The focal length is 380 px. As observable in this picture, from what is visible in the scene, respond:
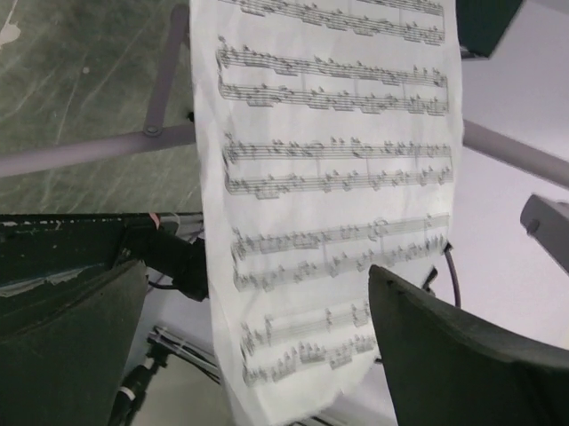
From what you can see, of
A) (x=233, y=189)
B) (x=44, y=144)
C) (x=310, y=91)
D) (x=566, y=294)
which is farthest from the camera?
(x=566, y=294)

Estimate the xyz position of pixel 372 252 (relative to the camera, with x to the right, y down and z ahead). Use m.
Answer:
(0.055, 0.025, 0.247)

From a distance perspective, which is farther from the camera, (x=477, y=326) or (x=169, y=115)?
(x=169, y=115)

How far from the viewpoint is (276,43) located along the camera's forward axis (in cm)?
20.4

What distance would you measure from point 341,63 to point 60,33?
0.208 meters

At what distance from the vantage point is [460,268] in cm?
86.4

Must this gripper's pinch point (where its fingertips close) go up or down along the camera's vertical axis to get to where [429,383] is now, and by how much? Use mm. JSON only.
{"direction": "down", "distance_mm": 19}

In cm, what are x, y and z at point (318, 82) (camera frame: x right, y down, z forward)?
(1.9, -7.5, 21.9)

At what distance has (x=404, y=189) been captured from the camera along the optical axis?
0.849ft

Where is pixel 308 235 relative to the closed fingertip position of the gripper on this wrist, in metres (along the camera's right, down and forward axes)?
(0.025, -0.005, 0.071)

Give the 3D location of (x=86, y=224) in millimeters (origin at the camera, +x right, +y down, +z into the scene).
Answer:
(-219, 13, 415)

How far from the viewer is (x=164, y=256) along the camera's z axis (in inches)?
22.29

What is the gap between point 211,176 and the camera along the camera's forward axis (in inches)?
7.25

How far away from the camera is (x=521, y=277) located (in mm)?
851

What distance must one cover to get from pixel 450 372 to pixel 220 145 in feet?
0.470

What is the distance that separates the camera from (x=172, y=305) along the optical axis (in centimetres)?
89.0

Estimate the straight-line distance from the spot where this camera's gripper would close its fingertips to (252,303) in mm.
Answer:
60

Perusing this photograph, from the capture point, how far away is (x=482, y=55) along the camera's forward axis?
1.130 ft

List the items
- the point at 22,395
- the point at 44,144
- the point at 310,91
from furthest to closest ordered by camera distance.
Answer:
the point at 44,144
the point at 310,91
the point at 22,395

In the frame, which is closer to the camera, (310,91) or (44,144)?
(310,91)

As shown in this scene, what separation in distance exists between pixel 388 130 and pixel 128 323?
19.5 centimetres

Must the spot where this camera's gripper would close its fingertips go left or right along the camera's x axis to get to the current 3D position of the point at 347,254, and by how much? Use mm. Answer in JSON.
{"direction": "right", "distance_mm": 50}

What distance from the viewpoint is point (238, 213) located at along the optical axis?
0.193 m

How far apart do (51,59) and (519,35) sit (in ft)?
3.032

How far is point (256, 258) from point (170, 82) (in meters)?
0.135

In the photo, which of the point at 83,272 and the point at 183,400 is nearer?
the point at 83,272

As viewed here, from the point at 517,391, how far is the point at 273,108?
0.172 meters
